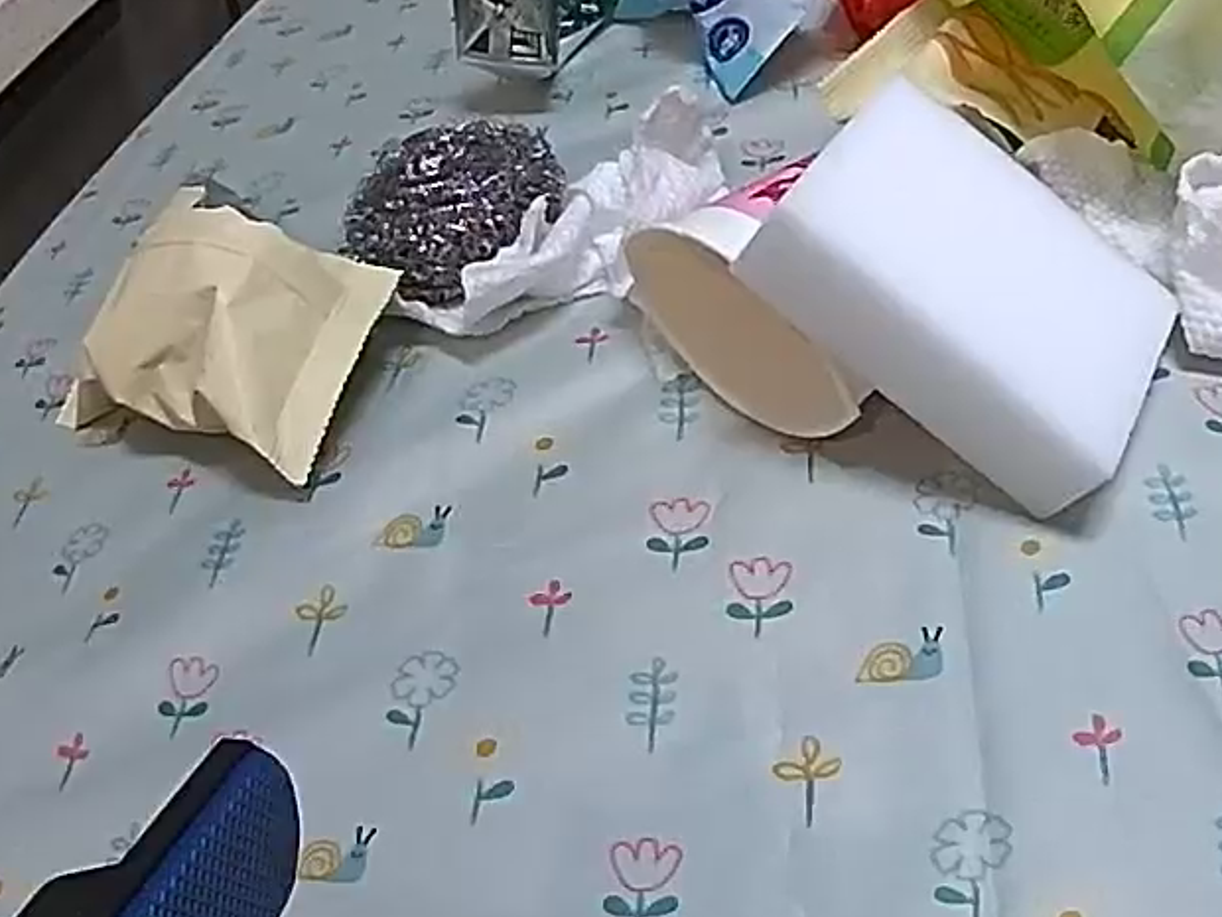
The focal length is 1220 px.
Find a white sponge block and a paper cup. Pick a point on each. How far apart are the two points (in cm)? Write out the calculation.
White sponge block: at (913, 253), depth ~ 27.7 cm
Paper cup: at (738, 342), depth ~ 32.4 cm
Gap in the image plane ~ 4.6 cm
Depth gap = 32.4 - 27.7 = 4.7 cm
Distance = sqrt(gap in the image plane**2 + depth gap**2) = sqrt(4.6**2 + 4.7**2) = 6.6 cm
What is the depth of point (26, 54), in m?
0.518
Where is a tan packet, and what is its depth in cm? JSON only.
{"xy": [223, 324], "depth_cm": 32.2}
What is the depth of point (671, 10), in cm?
51.7
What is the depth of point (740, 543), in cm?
30.1
